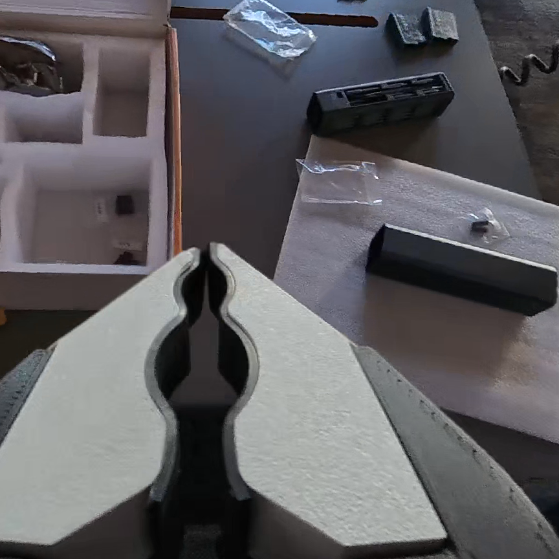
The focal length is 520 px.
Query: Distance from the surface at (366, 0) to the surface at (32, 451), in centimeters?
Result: About 80.4 centimeters
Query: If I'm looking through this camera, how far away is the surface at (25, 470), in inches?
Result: About 2.7 inches
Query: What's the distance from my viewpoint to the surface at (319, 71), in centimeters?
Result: About 67.8 centimeters
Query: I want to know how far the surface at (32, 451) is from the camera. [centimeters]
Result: About 7.1 centimeters
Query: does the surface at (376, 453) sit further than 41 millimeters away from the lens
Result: Yes
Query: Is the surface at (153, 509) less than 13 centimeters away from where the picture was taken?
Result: Yes
